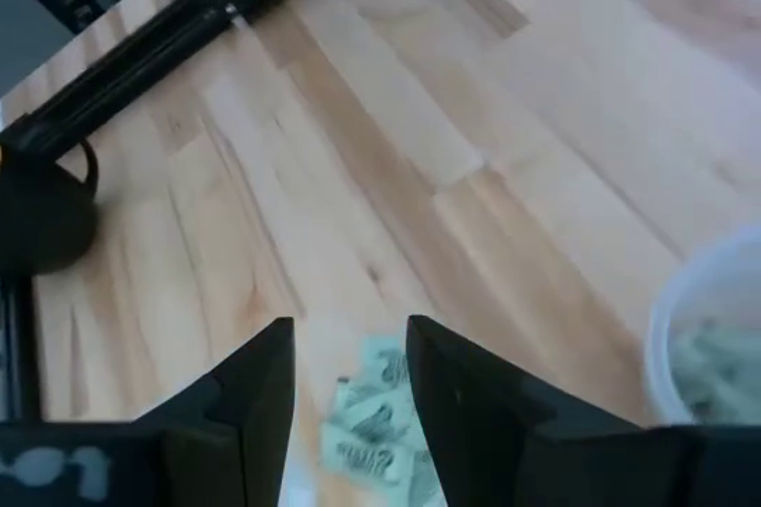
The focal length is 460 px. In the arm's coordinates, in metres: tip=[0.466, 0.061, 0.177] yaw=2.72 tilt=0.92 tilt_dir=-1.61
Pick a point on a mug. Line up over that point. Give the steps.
Mug: pixel (10, 209)
Going straight down, the gripper lands at: (472, 427)
Gap right in the image ≈ -0.305 m
Gap up in the image ≈ 0.164 m
Image right, in the arm's axes = (cos(yaw), sin(yaw)) = (cos(2.72), sin(2.72)) = (-0.912, 0.409)
Image up, in the arm's axes = (-sin(yaw), cos(yaw)) = (-0.409, -0.912)
Move = gap right × image right + gap up × image up = -0.305 × (-0.912, 0.409) + 0.164 × (-0.409, -0.912) = (0.211, -0.274) m
New position = tip + move = (0.466, 0.061) + (0.211, -0.274) = (0.677, -0.213) m
Length of the move = √(0.211² + (-0.274)²) = 0.346 m
Lined up before the move (within 0.02 m)? 0.346 ≥ 0.02, so no
